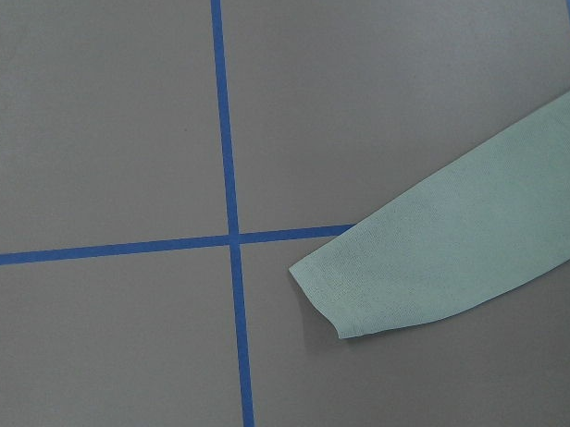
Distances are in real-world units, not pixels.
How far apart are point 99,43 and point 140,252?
0.214 metres

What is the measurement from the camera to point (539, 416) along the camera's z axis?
422 mm

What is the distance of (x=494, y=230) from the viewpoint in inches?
17.37

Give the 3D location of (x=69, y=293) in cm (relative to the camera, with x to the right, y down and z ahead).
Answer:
(-19.9, 7.4, 39.7)

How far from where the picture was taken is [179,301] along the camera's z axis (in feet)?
1.330

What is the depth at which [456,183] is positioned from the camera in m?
0.445

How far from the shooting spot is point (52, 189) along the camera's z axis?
408mm

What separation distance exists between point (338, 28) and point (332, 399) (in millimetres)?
376

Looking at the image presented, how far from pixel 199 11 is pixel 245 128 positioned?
0.435ft

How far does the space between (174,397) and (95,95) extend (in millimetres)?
299

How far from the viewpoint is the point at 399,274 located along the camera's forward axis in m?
0.425

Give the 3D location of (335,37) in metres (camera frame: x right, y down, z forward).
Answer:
(0.053, -0.186, 0.454)

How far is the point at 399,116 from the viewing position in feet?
1.475

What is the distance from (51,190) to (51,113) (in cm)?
7.7

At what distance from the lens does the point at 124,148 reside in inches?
16.49

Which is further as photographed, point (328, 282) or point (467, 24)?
point (467, 24)

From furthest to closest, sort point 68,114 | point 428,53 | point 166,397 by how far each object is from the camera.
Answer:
point 428,53 → point 68,114 → point 166,397

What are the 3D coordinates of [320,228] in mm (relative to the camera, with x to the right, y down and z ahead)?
(35, 15, 428)

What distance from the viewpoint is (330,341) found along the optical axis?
414mm

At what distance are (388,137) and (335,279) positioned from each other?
6.18 inches

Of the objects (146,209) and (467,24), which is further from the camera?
(467,24)

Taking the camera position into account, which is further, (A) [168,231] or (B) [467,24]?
(B) [467,24]

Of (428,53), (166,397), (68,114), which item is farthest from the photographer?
(428,53)
